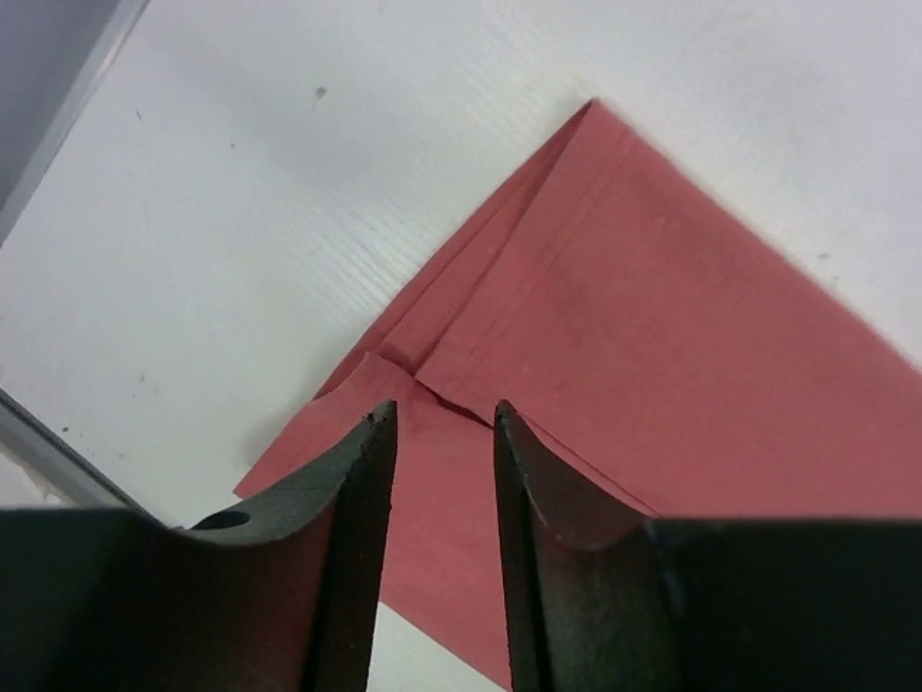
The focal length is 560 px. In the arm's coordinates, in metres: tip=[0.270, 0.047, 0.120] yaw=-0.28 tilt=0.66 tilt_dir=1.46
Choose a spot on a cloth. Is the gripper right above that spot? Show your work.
Cloth: at (600, 299)
Going straight down, the gripper lands at: (481, 358)
Gap right in the image ≈ 0.051 m
Gap up in the image ≈ 0.028 m
Image right, in the arm's axes = (cos(yaw), sin(yaw)) = (cos(-0.28), sin(-0.28)) = (0.961, -0.276)
Image up, in the arm's axes = (-sin(yaw), cos(yaw)) = (0.276, 0.961)
Move = gap right × image right + gap up × image up = 0.051 × (0.961, -0.276) + 0.028 × (0.276, 0.961) = (0.057, 0.013) m
New position = tip + move = (0.270, 0.047) + (0.057, 0.013) = (0.327, 0.060) m
Distance to move = √(0.057² + 0.013²) = 0.058 m
Lined up (within 0.02 m)? 0.058 ≥ 0.02, so no
